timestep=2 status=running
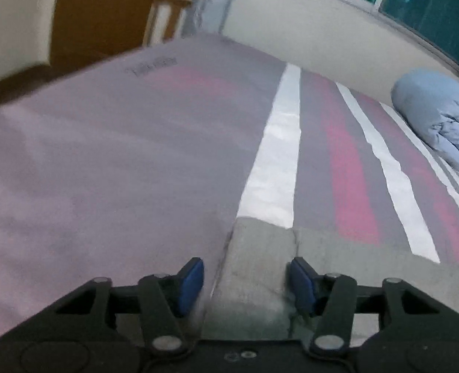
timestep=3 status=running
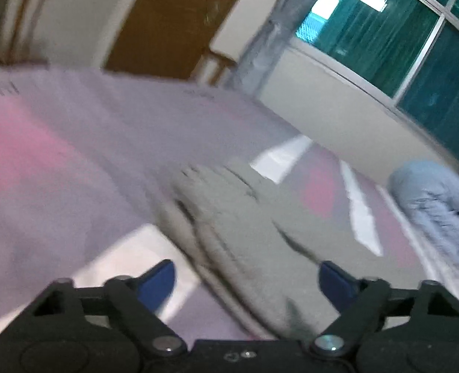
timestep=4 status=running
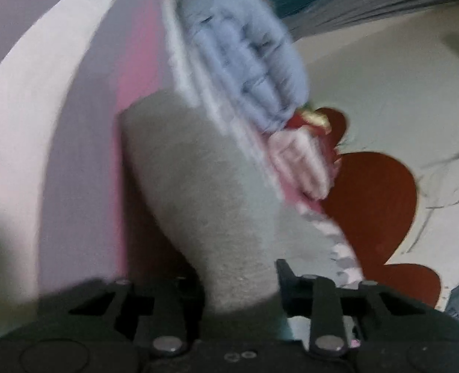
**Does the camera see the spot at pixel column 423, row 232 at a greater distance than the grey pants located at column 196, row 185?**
Yes

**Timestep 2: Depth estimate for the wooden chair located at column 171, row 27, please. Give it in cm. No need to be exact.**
126 cm

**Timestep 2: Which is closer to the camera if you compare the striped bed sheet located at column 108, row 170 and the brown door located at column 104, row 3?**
The striped bed sheet

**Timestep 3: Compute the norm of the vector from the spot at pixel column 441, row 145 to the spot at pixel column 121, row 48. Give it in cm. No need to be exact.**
223 cm

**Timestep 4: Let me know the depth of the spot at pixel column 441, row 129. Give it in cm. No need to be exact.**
121 cm

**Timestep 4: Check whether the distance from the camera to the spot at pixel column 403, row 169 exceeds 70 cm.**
Yes

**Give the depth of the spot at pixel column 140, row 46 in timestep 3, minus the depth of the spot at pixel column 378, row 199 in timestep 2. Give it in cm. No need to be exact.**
127 cm

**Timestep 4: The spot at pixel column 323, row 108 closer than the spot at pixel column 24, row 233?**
No

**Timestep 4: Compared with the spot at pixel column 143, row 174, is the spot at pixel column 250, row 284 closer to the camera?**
Yes

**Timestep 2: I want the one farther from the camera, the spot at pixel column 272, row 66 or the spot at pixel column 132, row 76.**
The spot at pixel column 272, row 66

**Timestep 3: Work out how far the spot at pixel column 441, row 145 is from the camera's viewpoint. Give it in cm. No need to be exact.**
141 cm

